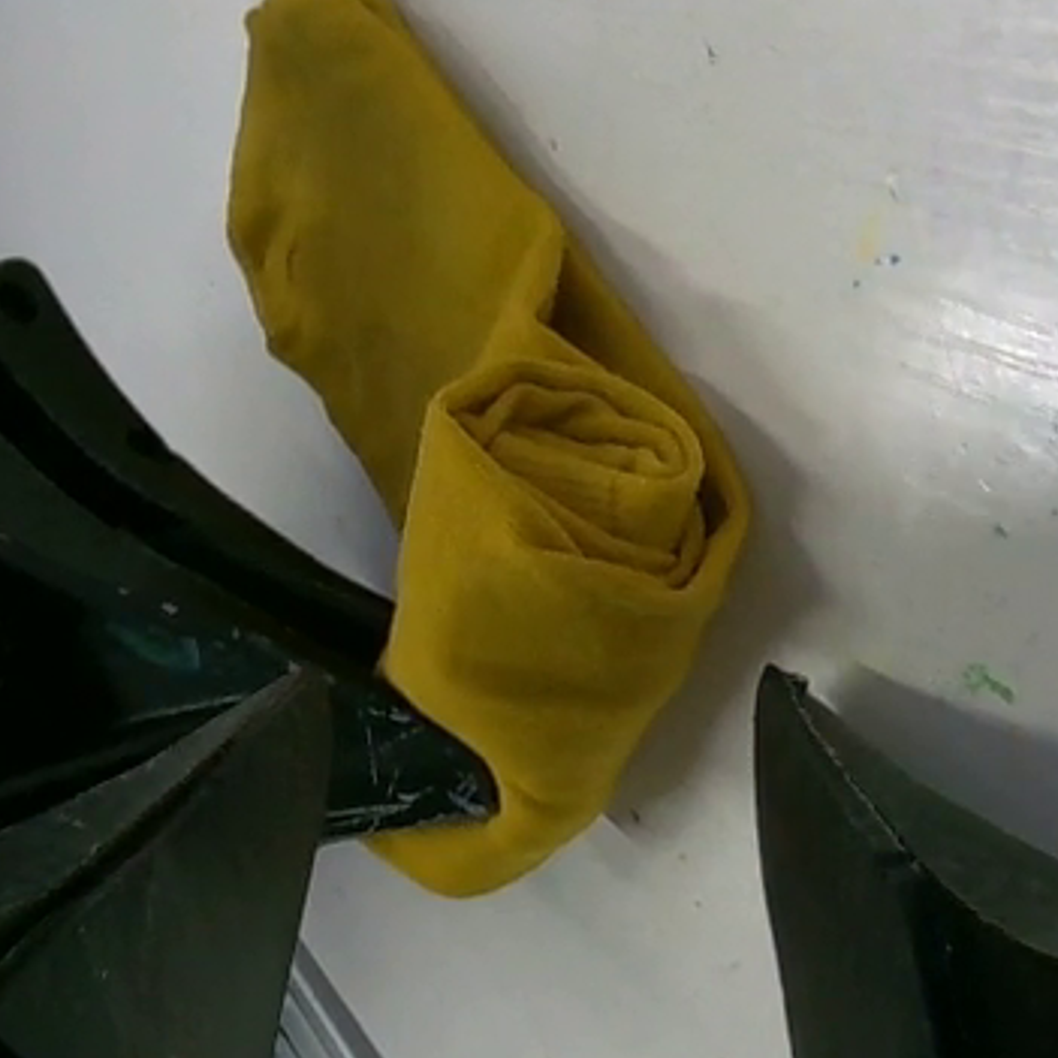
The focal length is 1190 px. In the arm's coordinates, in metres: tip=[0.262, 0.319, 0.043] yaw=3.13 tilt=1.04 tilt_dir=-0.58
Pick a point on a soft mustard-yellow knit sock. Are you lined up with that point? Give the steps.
Soft mustard-yellow knit sock: at (559, 480)
Going straight down, the gripper lands at: (611, 679)
Offset right in the picture ≈ -0.007 m
Offset up in the picture ≈ 0.026 m
Picture right, in the arm's axes = (cos(yaw), sin(yaw)) = (cos(3.13), sin(3.13)) = (-1.000, 0.012)
Picture up, in the arm's axes = (-sin(yaw), cos(yaw)) = (-0.012, -1.000)
Move = offset right × picture right + offset up × picture up = -0.007 × (-1.000, 0.012) + 0.026 × (-0.012, -1.000) = (0.007, -0.026) m
Goal = tip + move = (0.262, 0.319) + (0.007, -0.026) = (0.269, 0.293) m
Distance to move = √(0.007² + (-0.026)²) = 0.027 m
Lined up (within 0.02 m)? 0.027 ≥ 0.02, so no
